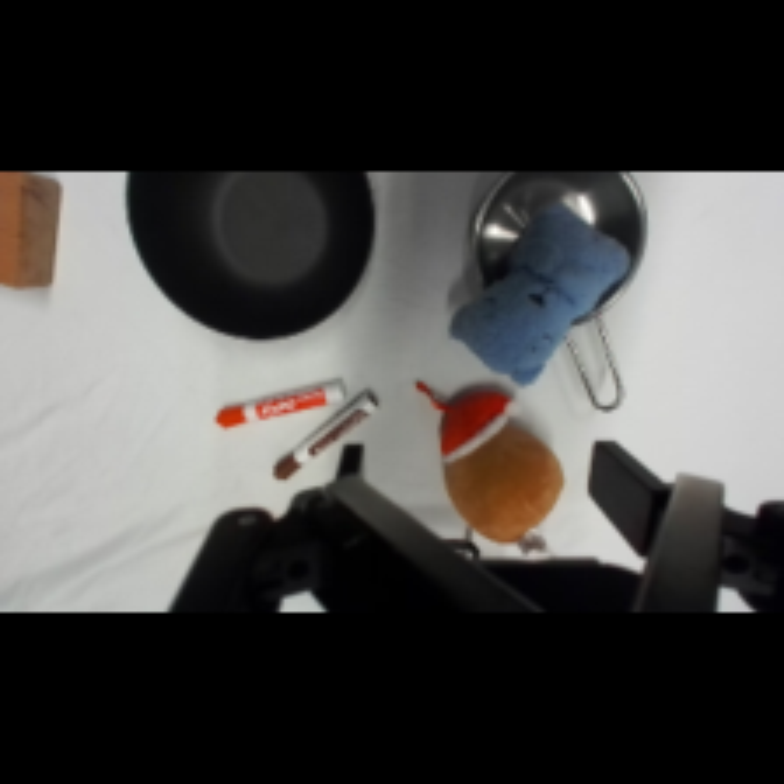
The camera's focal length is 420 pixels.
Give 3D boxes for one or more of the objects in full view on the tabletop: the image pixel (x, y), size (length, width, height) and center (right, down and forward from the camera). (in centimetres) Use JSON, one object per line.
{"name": "orange plush toy", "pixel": [498, 474], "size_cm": [13.5, 9.6, 8.0], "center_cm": [9.2, 5.6, 38.0]}

